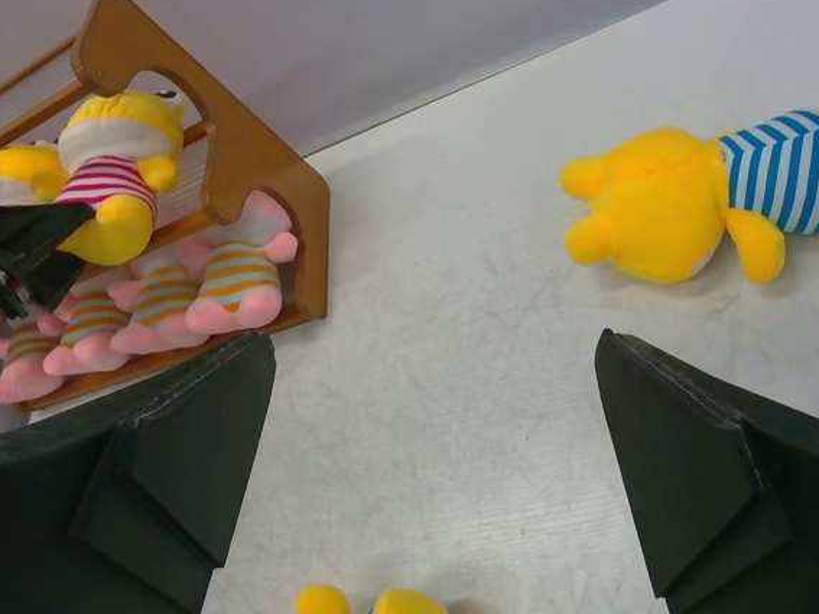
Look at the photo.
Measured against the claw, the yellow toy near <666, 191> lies right.
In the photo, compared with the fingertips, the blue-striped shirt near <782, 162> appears higher.
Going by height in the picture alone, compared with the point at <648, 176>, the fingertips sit lower.
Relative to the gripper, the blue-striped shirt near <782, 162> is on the right.
